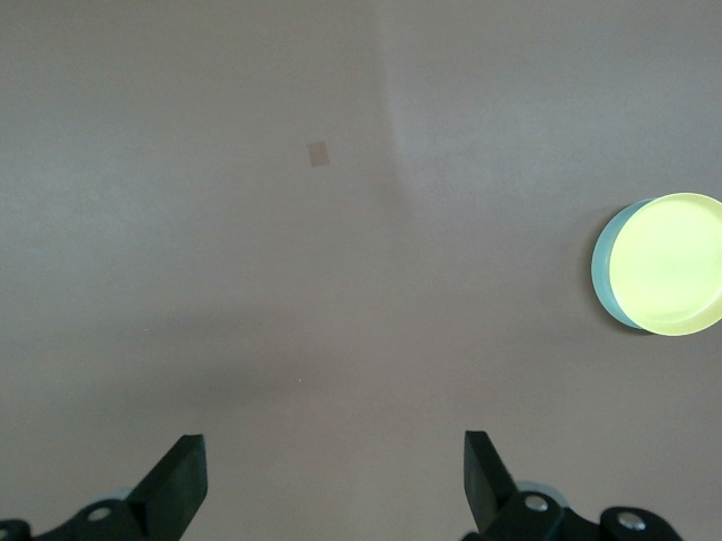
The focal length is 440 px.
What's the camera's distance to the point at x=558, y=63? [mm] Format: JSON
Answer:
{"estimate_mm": 558}
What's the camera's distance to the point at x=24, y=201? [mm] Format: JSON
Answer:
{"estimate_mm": 566}
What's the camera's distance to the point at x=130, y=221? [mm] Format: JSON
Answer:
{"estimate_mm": 573}
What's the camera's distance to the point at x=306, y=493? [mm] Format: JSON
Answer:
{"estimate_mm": 626}
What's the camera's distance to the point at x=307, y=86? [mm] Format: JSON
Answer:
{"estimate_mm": 555}
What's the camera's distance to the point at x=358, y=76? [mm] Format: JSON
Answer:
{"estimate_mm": 555}
